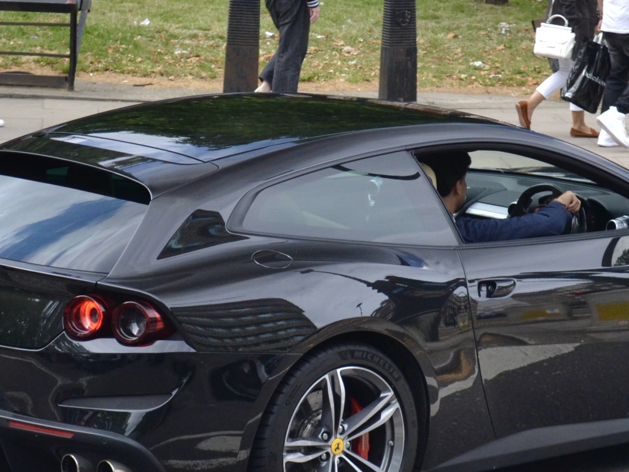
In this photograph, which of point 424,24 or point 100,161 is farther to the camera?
point 424,24

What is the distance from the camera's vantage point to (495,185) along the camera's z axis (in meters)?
6.50

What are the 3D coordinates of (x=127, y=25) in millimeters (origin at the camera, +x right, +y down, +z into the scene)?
(-2061, -2328, 19159)

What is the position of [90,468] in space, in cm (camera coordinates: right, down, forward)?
(-65, 68, 503)

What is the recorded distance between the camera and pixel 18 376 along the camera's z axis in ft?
16.7

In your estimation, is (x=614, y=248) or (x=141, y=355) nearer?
(x=141, y=355)

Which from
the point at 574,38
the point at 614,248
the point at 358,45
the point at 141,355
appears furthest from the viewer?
the point at 358,45

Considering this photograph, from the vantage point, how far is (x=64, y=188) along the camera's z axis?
5.48m

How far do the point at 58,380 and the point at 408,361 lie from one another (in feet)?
3.71

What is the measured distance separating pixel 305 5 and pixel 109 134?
25.1 feet

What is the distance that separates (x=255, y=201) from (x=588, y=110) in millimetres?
8182

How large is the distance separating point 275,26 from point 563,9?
91.2 inches

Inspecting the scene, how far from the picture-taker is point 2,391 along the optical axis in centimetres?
513

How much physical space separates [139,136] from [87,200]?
1.56ft

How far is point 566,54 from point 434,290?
25.9 feet

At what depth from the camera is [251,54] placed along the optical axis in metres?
14.0

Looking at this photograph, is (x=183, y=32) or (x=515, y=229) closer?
(x=515, y=229)

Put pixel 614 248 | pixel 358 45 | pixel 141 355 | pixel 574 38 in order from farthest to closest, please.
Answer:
pixel 358 45, pixel 574 38, pixel 614 248, pixel 141 355

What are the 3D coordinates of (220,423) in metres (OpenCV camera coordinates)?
(-0.28, 0.55, 5.06)

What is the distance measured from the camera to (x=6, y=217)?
17.9 feet

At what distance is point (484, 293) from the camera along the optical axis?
5.61m

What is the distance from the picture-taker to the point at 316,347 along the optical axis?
525cm

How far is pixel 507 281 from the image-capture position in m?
5.68
